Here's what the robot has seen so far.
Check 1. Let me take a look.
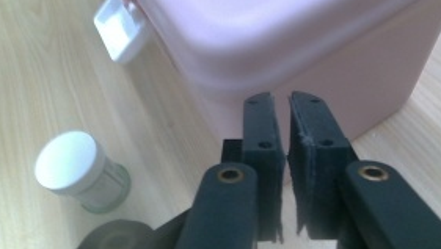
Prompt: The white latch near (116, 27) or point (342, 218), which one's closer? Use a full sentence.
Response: Looking at point (342, 218) and the white latch near (116, 27), what sits nearer the lens is point (342, 218).

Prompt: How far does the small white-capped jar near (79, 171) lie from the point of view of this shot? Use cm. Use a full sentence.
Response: The distance from the camera to the small white-capped jar near (79, 171) is 22.1cm.

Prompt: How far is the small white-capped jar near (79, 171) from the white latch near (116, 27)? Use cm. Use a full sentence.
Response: Taking depth into account, the small white-capped jar near (79, 171) and the white latch near (116, 27) are 9.2cm apart.

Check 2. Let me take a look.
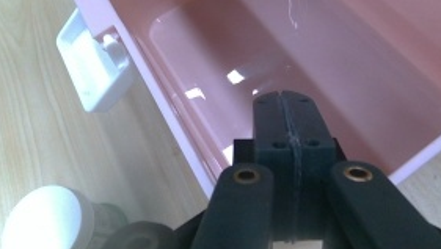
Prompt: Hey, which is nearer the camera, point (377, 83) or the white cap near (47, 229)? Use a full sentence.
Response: Of point (377, 83) and the white cap near (47, 229), the camera is closer to the white cap near (47, 229).

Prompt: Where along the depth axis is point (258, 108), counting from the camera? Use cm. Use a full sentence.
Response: Relative to the camera, point (258, 108) sits at a depth of 10.3cm.

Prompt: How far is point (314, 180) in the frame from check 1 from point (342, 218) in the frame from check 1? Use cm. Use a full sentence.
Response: Between point (314, 180) in the frame from check 1 and point (342, 218) in the frame from check 1, the distance is 1.1cm.

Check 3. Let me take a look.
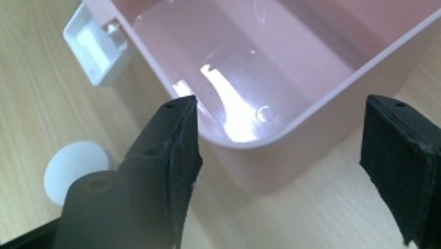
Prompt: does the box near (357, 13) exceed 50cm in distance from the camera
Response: nope

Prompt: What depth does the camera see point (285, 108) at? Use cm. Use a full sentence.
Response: The z-distance from the camera to point (285, 108) is 26.5cm.

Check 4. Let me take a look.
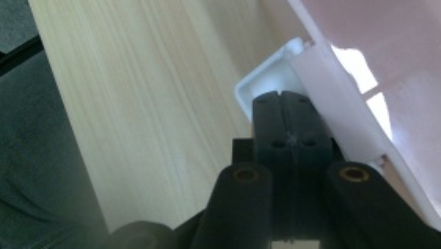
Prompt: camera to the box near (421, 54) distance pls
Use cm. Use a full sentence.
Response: The distance between the camera and the box near (421, 54) comes out to 18.8cm.

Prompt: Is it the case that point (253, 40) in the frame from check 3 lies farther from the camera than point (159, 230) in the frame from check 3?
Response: yep

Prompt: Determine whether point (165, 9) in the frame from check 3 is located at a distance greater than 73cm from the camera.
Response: nope

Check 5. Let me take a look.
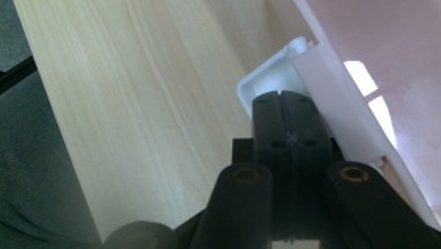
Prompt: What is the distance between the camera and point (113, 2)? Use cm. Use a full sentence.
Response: Seen from the camera, point (113, 2) lies at a depth of 24.4cm.

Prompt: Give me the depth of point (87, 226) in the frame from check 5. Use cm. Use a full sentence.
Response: The camera depth at point (87, 226) in the frame from check 5 is 36.0cm.

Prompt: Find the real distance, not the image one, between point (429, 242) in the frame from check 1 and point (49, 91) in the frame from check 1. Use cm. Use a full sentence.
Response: Measured in 3D, the distance from point (429, 242) in the frame from check 1 to point (49, 91) in the frame from check 1 is 35.3cm.

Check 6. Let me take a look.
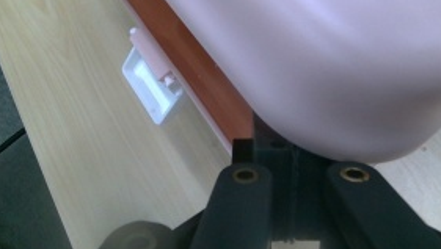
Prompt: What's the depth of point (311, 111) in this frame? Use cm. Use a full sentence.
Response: The z-distance from the camera to point (311, 111) is 8.3cm.

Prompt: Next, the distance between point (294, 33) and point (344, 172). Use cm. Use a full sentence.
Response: The vector from point (294, 33) to point (344, 172) has a length of 3.4cm.

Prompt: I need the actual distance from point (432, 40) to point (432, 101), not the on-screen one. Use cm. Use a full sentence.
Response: The estimated distance from point (432, 101) to point (432, 40) is 1.4cm.

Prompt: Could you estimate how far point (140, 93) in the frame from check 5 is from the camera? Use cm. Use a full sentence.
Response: Seen from the camera, point (140, 93) in the frame from check 5 lies at a depth of 23.8cm.

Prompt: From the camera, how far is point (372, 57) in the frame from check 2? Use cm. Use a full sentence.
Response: Point (372, 57) in the frame from check 2 sits 23.0cm from the camera.

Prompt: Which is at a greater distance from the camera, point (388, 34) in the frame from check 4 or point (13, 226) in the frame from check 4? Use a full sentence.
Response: Comparing point (13, 226) in the frame from check 4 and point (388, 34) in the frame from check 4, the more distant object is point (13, 226) in the frame from check 4.

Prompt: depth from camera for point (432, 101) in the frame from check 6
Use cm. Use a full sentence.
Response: Measured from the camera, point (432, 101) in the frame from check 6 is 7.3cm away.

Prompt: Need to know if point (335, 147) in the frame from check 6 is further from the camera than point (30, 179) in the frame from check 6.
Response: nope

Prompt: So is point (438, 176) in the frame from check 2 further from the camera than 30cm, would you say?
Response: nope

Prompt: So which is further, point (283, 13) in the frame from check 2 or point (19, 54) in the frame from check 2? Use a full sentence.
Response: Checking point (283, 13) in the frame from check 2 against point (19, 54) in the frame from check 2, the farther from the camera turns out to be point (19, 54) in the frame from check 2.

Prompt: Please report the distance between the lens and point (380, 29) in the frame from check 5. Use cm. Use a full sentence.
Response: The distance from the camera to point (380, 29) in the frame from check 5 is 19.2cm.

